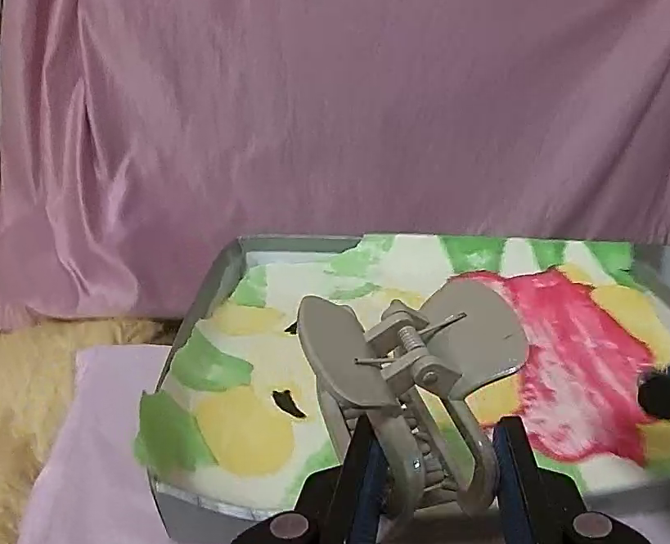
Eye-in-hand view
Compare the spot at pixel (541, 29) with the spot at pixel (37, 449): which one is closer to the camera?
=> spot at pixel (37, 449)
What's the depth to the spot at pixel (356, 403), in inches?
=> 4.2
At what distance from the camera does the spot at pixel (475, 302) appear, in inches?
=> 5.0
Tell me the distance from the viewpoint to the spot at pixel (567, 267). In inches, please.
=> 15.3
For the log: distance between the spot at pixel (402, 123) and the spot at pixel (475, 302), in inches?
=> 34.8
Say the depth of the spot at pixel (402, 123). In inches, please.
=> 37.5
What depth would a depth sensor at the camera report for the spot at pixel (473, 11), in inches?
=> 34.4
Straight-line distance, the spot at pixel (37, 449) to the spot at pixel (567, 267), in inches?
=> 24.8
